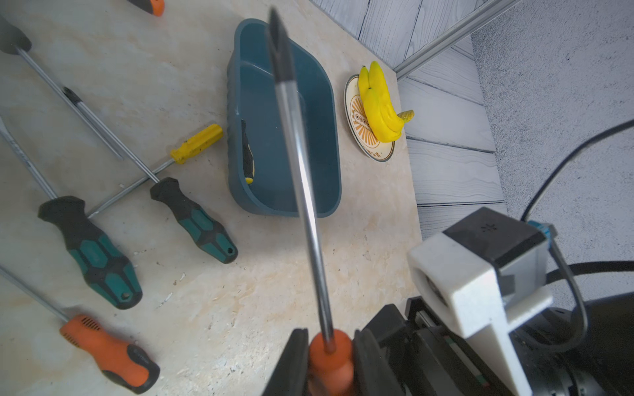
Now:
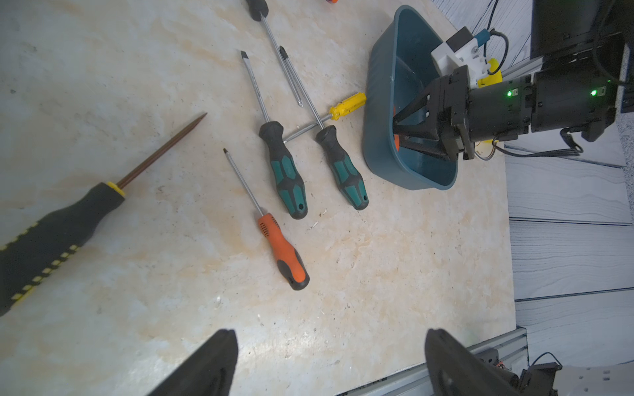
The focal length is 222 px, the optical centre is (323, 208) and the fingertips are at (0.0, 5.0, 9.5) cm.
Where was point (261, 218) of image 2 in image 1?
[64, 327]
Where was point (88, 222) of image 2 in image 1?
out of view
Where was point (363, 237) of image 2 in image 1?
[244, 286]
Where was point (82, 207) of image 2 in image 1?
out of view
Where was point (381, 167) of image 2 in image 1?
[251, 207]
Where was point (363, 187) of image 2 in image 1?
[226, 240]
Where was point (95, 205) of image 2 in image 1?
out of view
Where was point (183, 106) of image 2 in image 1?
out of view
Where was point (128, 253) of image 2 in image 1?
out of view
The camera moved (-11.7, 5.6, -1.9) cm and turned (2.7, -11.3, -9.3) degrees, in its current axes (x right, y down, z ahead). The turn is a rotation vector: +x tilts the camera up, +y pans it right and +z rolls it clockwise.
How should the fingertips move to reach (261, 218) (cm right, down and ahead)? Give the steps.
Same point in image 1: (64, 327)
Lens distortion: small
With the camera's turn undone = (64, 327) rotated by (-2.7, 11.3, 9.3) degrees = (132, 284)
Disparity in x = 132 - 261 = -129 px
Pixels from centre = 132 - 323 = -191 px
Depth = (focal length * move right - pixels from centre * move ahead) / disparity = (222 * (-11.7) - (-191) * (-1.9)) / (-129) = (-2597.4 - 362.9) / (-129) = -2960.3 / (-129) = 22.9 cm
Right of the camera = (x - centre x) * depth / focal length = (261 - 323) * 22.9 / 222 = -6.4 cm
Down from the camera = (y - centre y) * depth / focal length = (218 - 208) * 22.9 / 222 = 1.0 cm
From the fingertips = (right, down, depth) - fingertips = (-6.4, 1.0, 22.9) - (0.0, 5.0, 9.5) = (-6.4, -4.0, 13.4) cm
Between the fingers? no
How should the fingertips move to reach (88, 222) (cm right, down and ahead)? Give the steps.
Same point in image 1: out of view, so can't triangulate
Estimated depth ≈ 15.4 cm
Right of the camera = (x - centre x) * depth / focal length = (88 - 323) * 15.4 / 222 = -16.3 cm
Down from the camera = (y - centre y) * depth / focal length = (222 - 208) * 15.4 / 222 = 1.0 cm
From the fingertips = (right, down, depth) - fingertips = (-16.3, 1.0, 15.4) - (0.0, 5.0, 9.5) = (-16.3, -4.0, 5.9) cm
Between the fingers? no
